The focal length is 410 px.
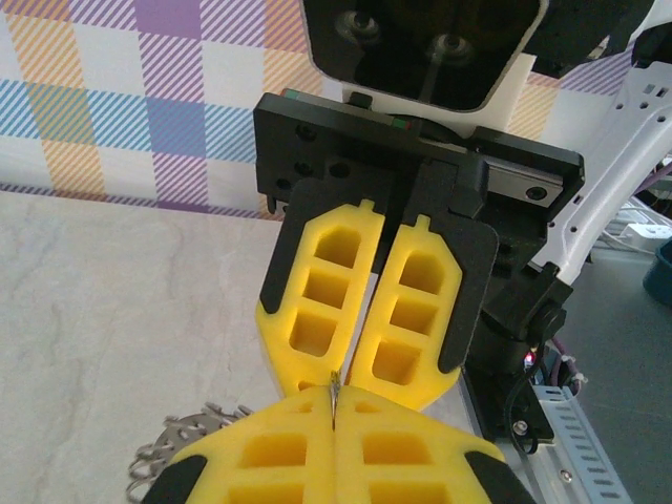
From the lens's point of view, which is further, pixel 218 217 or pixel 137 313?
pixel 218 217

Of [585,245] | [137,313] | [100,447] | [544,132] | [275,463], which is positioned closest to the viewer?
[275,463]

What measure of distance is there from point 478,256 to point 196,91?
61.3 cm

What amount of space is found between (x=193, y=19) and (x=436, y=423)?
2.091 ft

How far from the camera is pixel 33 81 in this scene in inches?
23.94

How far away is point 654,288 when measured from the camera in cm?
61.5

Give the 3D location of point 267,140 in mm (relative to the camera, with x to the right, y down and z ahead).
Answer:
(-19, -35, 127)

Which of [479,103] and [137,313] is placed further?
[137,313]

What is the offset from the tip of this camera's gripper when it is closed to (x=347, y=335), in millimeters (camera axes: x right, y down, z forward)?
(3, -15, 8)

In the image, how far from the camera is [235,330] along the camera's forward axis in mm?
471

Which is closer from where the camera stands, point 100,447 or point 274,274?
point 274,274

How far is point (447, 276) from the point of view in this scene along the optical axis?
0.341 ft

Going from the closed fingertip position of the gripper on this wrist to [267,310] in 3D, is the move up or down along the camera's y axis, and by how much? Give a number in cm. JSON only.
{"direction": "up", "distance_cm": 2.1}

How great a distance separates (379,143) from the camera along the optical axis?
4.54 inches

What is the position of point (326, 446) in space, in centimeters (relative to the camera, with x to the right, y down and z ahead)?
(-0.1, 3.1, 6.6)

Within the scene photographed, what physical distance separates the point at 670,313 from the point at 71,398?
76.4 cm

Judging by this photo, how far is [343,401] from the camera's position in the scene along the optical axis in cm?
8.2

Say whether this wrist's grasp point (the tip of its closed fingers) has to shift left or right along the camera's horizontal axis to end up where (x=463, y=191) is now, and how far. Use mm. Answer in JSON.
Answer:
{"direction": "right", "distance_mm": 35}

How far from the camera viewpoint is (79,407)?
1.211 feet

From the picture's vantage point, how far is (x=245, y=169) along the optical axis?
0.683 metres

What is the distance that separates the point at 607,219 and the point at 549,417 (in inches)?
8.25

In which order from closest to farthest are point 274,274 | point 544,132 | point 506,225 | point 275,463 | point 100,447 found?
point 275,463 → point 274,274 → point 506,225 → point 100,447 → point 544,132

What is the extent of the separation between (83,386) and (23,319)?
127 millimetres

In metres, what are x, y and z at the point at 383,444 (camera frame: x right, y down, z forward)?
(0.009, 0.034, 0.072)

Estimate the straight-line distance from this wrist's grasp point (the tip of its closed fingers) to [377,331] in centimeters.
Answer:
2.1

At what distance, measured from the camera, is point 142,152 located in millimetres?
668

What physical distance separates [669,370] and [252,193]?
63.4cm
